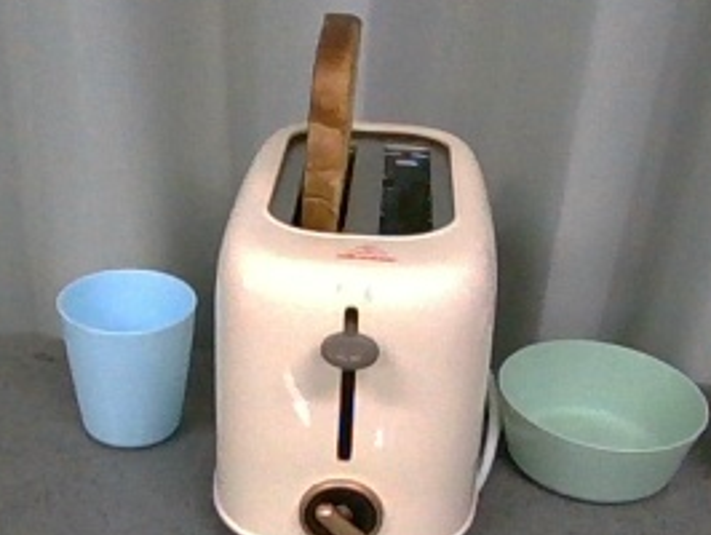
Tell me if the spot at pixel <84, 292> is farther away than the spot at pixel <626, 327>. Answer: no
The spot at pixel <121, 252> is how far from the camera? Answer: approximately 68.0 cm
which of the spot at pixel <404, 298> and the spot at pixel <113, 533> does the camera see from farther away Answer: the spot at pixel <113, 533>
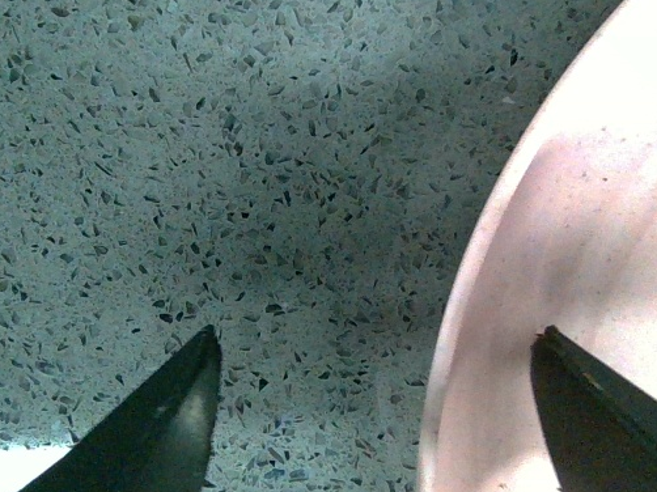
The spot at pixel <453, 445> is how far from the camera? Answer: approximately 9.2 cm
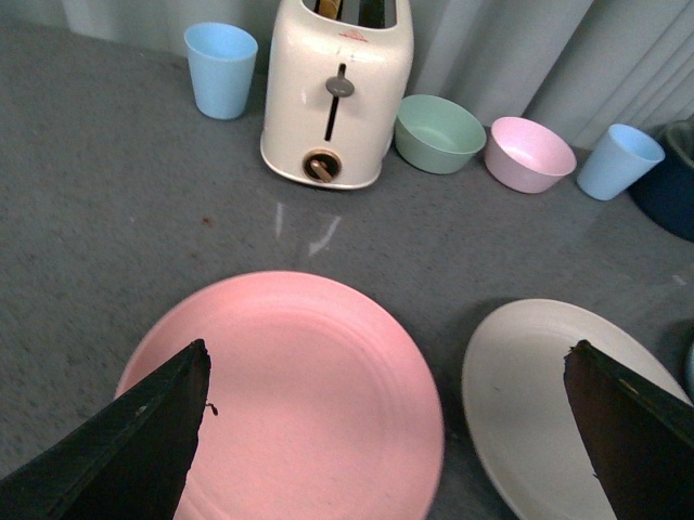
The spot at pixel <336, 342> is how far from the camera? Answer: approximately 37.0 cm
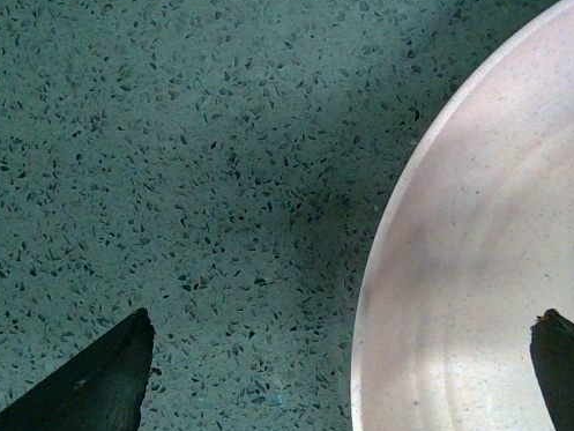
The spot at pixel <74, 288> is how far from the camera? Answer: approximately 14.5 cm
